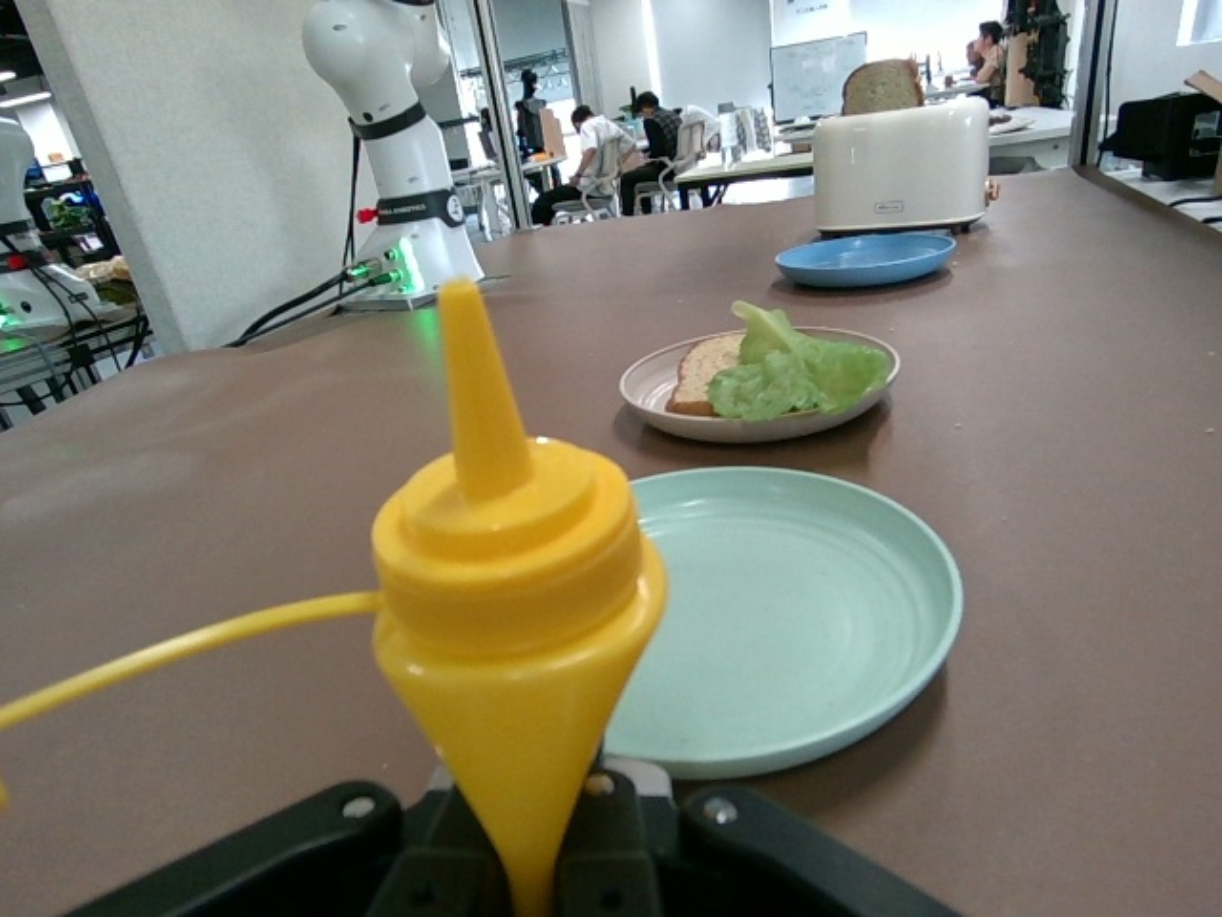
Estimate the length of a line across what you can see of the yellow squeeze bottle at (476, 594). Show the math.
Physical span ≈ 3.6 cm
Endpoints: (376, 565), (646, 643)
Span in the image = √((646 - 376)² + (643 - 565)²) = 281 px
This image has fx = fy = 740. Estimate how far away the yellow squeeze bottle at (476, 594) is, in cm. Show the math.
Depth = focal length × physical span / span in the image = 740 × 3.6 / 281 = 9.5 cm
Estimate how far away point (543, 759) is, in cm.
9.6
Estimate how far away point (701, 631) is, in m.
0.301
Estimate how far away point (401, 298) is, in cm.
107.0
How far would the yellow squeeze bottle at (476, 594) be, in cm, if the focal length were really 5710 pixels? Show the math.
Depth = focal length × physical span / span in the image = 5710 × 3.6 / 281 = 73.2 cm
